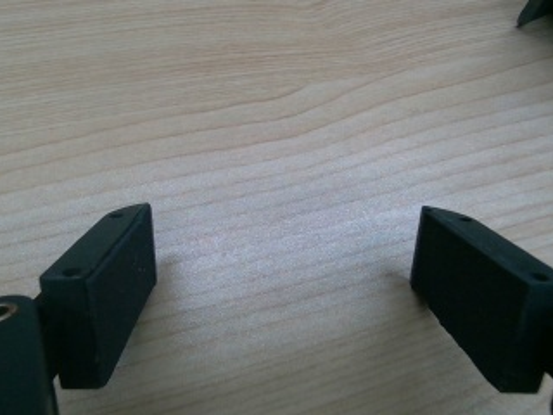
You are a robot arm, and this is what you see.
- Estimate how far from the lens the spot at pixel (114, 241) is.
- Roughly 7.1 cm
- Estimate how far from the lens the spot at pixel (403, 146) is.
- Roughly 13.8 cm
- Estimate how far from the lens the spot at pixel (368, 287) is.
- Roughly 11.3 cm
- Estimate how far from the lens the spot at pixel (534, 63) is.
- Roughly 16.3 cm
